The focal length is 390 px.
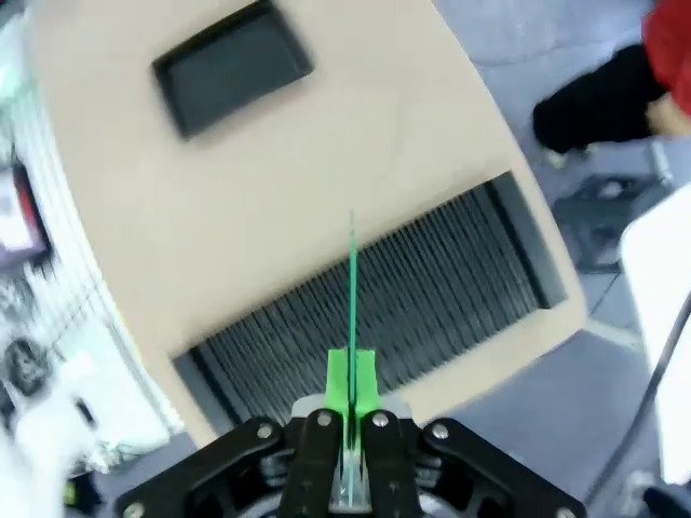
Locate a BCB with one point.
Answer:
[352, 281]

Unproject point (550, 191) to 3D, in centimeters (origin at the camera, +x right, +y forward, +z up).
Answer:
(78.5, 132.2, 29.9)

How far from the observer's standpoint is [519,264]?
0.455 meters

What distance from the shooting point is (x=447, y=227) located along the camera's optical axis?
1.488 ft

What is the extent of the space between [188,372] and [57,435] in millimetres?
252

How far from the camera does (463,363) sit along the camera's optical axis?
483mm

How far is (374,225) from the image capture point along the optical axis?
0.478m

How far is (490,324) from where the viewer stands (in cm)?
46.2

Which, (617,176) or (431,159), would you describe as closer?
(431,159)

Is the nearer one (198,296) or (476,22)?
(198,296)

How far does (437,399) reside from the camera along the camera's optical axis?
490mm

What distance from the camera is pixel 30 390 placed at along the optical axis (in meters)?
0.618

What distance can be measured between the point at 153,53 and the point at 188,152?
17.5 centimetres

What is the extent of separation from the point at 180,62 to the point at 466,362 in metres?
0.567

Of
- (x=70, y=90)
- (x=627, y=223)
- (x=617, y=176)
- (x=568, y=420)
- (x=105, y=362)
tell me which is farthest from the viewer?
(x=568, y=420)

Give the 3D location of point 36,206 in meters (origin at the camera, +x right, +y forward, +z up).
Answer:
(-0.632, 0.604, 0.128)

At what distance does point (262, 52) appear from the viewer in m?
0.455

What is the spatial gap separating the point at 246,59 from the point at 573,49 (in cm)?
153.3
